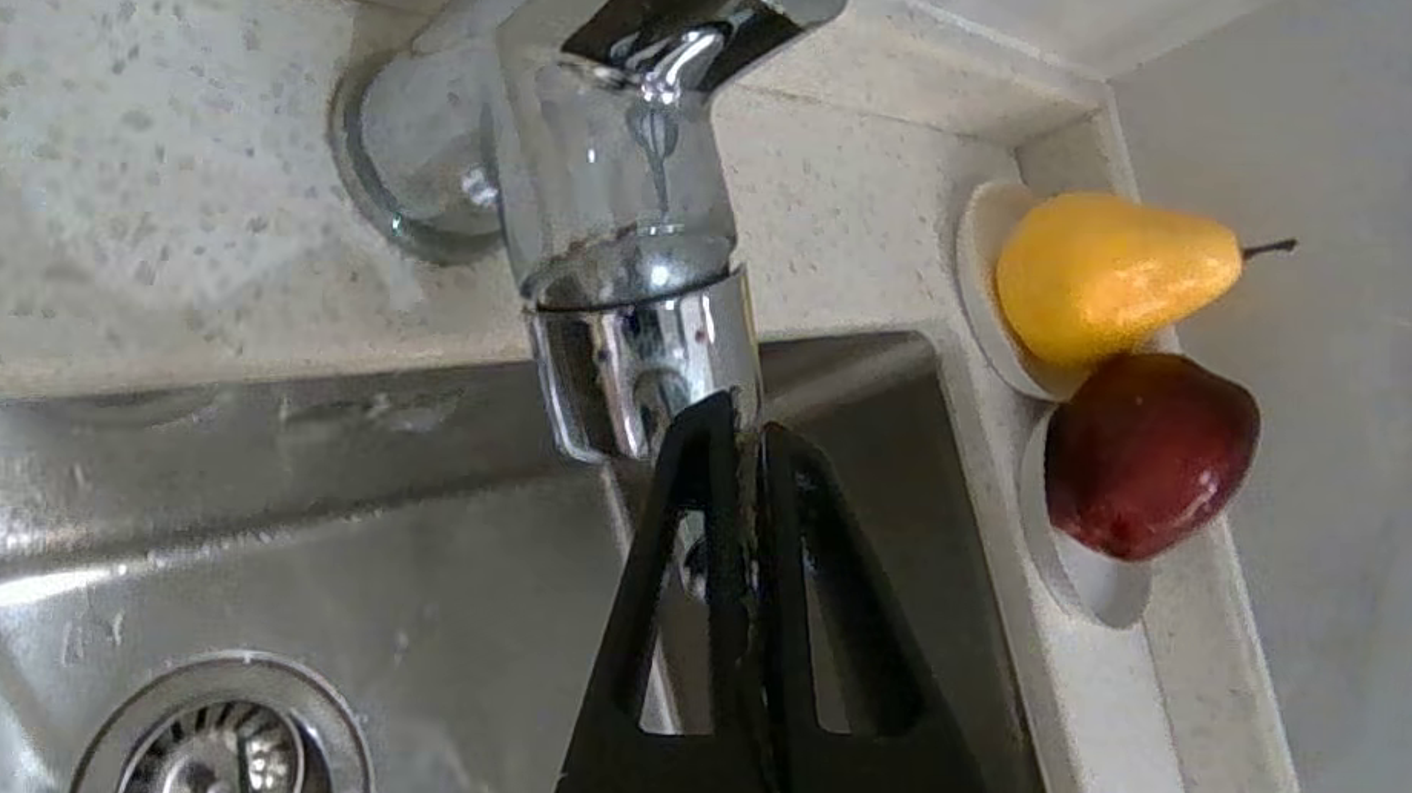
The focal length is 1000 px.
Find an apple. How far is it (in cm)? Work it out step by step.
Pixel: (1150, 436)
Endpoints: (1097, 549), (1191, 361)
Apparent size = √((1191 - 1097)² + (549 - 361)²) = 210 px
Real size ≈ 8.5 cm
Depth = focal length · real size / apparent size = 1000 · 8.5 / 210 = 40.5 cm
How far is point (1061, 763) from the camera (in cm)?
40.2
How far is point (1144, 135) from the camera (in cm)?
47.4
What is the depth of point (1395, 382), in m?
0.425
